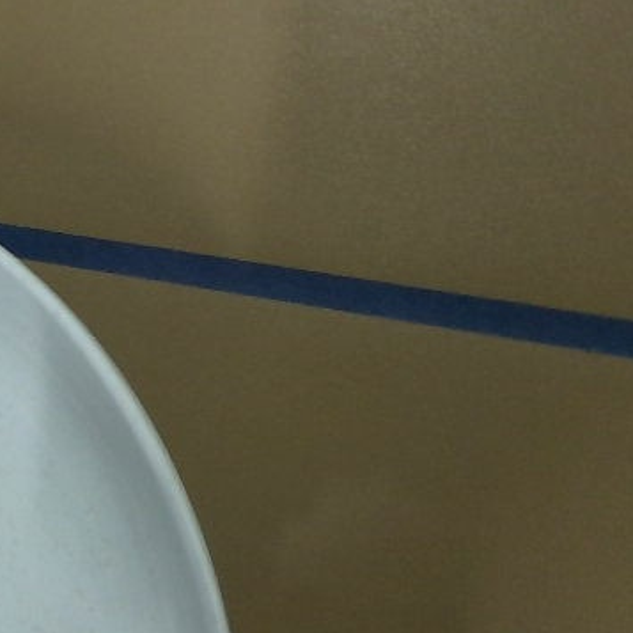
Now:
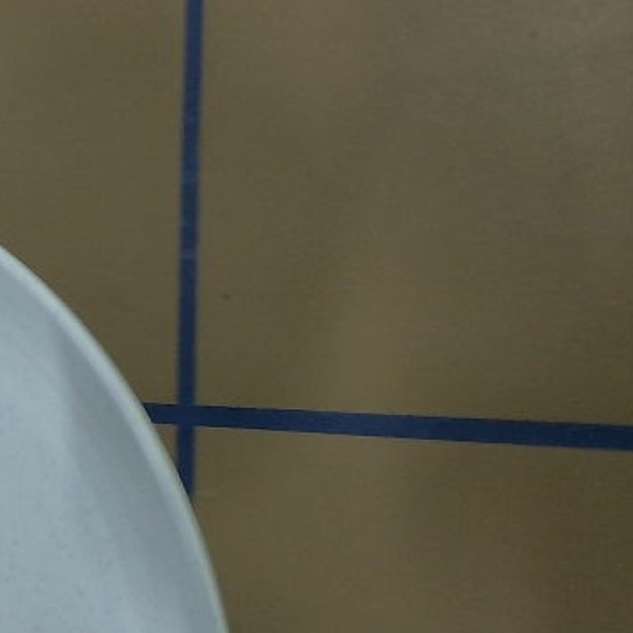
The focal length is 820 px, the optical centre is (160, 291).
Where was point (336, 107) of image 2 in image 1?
out of view
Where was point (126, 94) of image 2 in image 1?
out of view
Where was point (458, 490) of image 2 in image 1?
out of view
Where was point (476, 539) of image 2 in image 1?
out of view
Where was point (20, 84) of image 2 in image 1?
out of view
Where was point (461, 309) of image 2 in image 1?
out of view
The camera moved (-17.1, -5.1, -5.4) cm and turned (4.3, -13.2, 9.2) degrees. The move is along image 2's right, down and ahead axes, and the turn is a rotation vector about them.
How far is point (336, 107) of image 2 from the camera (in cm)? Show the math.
Same point in image 1: out of view, so can't triangulate
Depth: about 37.5 cm
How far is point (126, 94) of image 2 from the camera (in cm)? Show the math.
Same point in image 1: out of view, so can't triangulate
Depth: about 42.5 cm
